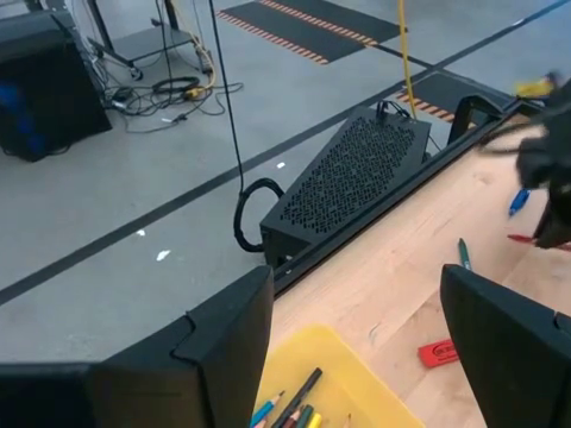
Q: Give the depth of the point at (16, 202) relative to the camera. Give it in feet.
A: 6.3
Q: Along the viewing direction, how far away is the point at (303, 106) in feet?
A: 7.8
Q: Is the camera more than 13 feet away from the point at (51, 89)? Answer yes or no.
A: No
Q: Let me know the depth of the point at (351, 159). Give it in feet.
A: 3.4
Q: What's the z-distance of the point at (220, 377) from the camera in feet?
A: 0.2
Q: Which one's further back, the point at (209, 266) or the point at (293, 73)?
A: point at (293, 73)
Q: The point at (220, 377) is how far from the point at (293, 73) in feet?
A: 9.2
